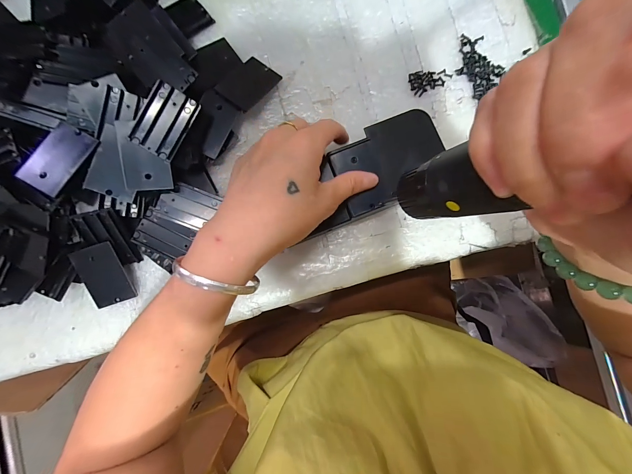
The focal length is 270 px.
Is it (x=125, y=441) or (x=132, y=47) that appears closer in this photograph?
(x=125, y=441)

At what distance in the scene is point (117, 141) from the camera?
0.22 meters

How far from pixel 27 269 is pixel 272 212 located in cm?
22.8

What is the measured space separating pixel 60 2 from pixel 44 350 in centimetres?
32.5

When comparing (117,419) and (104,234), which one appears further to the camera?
(104,234)

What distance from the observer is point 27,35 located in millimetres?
215

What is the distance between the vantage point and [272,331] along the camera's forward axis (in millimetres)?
462

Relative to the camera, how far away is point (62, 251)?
9.14 inches

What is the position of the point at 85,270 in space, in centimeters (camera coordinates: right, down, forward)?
(-20.5, 3.0, 24.2)

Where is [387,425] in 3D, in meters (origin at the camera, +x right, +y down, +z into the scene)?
(0.045, 0.119, 0.171)

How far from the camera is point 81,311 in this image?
0.820 feet

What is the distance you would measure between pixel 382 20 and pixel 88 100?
0.27m

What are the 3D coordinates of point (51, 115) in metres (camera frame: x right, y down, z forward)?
(-0.217, -0.099, 0.223)

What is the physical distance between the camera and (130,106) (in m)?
0.23

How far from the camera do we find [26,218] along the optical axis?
0.23 metres

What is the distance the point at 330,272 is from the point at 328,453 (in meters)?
0.13

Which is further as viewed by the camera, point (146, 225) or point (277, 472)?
point (146, 225)

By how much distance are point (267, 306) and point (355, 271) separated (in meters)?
0.09

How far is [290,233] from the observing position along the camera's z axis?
172 mm

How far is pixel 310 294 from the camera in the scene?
25.7cm

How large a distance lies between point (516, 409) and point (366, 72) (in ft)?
0.93
